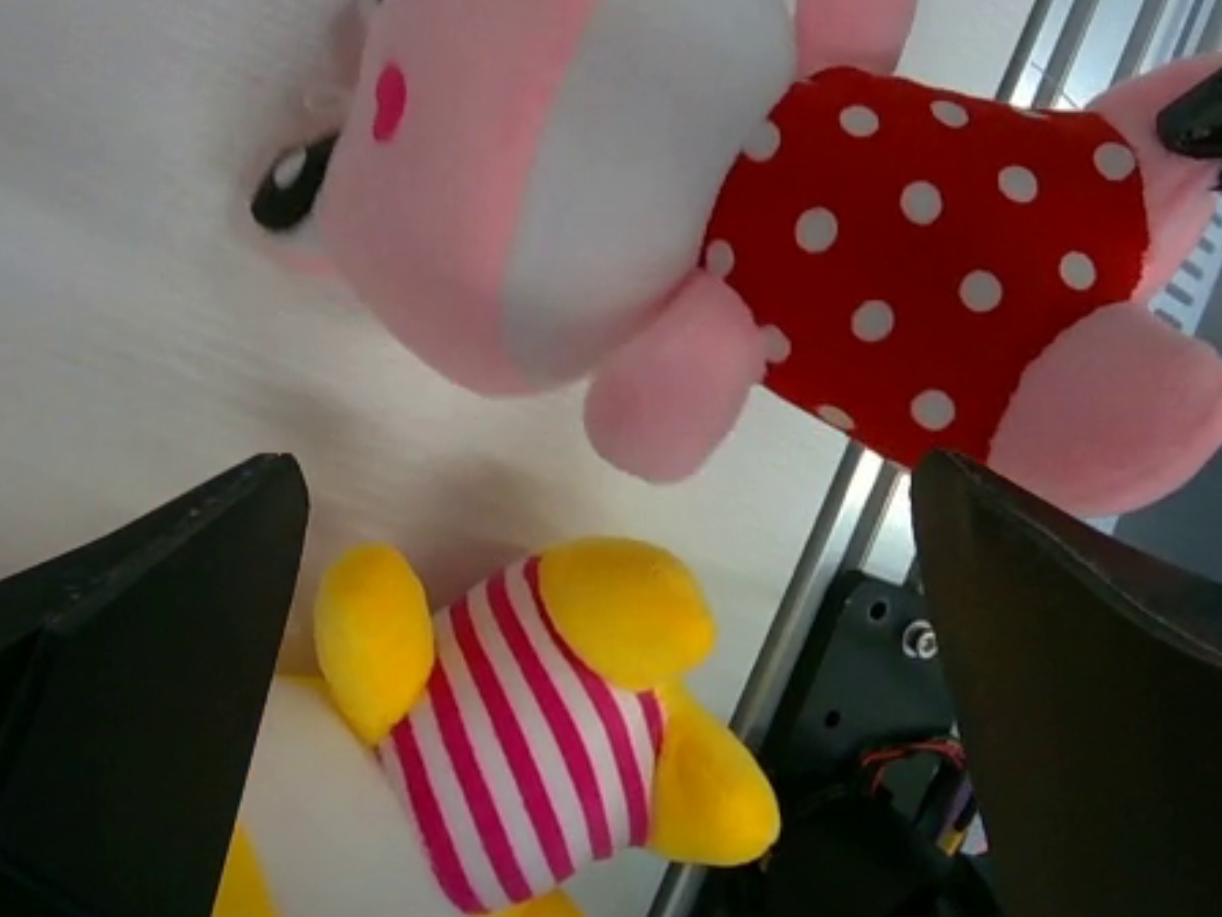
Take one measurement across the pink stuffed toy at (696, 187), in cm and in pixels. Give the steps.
Actual span ≈ 20.0 cm
Opposite edges: (288, 154), (1199, 229)
Apparent span = sqrt((1199 - 288)^2 + (229 - 154)^2) = 914 px
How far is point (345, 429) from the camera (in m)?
0.285
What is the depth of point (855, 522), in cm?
36.3
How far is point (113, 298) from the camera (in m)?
0.255
